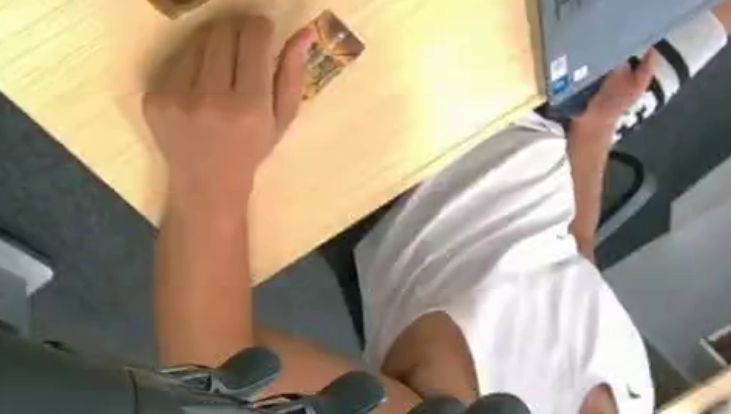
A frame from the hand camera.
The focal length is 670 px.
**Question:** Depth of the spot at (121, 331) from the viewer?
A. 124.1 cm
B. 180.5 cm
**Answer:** B. 180.5 cm

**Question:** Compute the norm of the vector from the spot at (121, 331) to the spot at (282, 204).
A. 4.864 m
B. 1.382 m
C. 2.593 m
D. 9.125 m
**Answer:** B. 1.382 m

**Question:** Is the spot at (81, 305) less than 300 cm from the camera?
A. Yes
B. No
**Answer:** A. Yes

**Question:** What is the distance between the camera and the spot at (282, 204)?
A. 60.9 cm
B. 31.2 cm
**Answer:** A. 60.9 cm

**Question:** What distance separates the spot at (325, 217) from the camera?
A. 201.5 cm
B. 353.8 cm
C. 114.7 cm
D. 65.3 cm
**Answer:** D. 65.3 cm

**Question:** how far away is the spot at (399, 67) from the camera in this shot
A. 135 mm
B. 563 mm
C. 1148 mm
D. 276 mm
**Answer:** B. 563 mm

